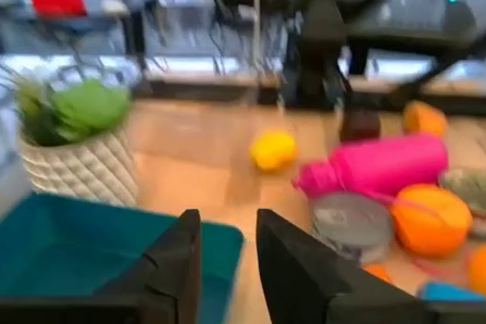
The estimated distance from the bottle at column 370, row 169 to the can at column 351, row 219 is eight centimetres.
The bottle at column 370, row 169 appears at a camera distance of forty-two centimetres.
